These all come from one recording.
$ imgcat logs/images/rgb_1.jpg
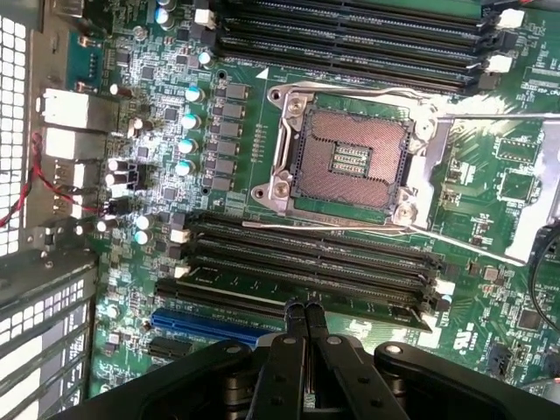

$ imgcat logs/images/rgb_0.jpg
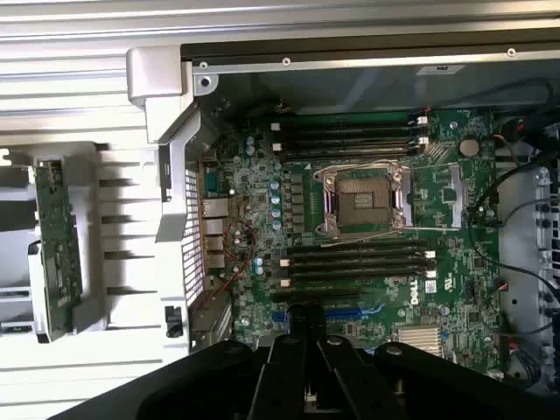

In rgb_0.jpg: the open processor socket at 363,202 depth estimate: 35.7cm
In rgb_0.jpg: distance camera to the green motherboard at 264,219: 35.9cm
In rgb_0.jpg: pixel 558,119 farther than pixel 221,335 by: 4.4cm
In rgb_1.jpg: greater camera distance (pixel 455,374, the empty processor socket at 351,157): The empty processor socket at 351,157
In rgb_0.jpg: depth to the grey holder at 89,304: 36.1cm
